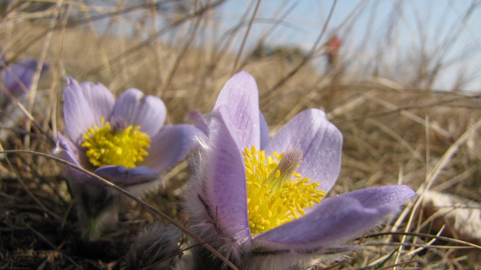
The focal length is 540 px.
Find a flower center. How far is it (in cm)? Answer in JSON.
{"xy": [277, 189], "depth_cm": 13.7}
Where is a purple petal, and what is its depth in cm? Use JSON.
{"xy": [325, 225], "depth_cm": 11.3}
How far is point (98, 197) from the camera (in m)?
0.151
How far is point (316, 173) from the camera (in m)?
0.160
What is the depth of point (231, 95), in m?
0.140
